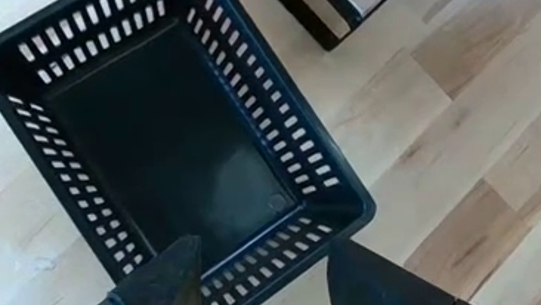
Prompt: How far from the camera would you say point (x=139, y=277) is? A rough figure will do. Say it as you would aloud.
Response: eighty millimetres

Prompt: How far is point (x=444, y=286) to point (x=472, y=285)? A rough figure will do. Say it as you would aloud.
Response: eighteen millimetres

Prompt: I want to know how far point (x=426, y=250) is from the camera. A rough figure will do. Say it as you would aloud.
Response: two hundred seventy-nine millimetres

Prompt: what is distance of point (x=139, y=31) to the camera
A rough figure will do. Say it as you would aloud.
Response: two hundred fifty-three millimetres

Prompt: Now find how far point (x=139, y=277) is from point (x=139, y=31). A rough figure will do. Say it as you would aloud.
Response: one hundred ninety-nine millimetres

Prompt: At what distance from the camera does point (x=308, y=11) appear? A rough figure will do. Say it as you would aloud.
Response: two hundred eighty-one millimetres

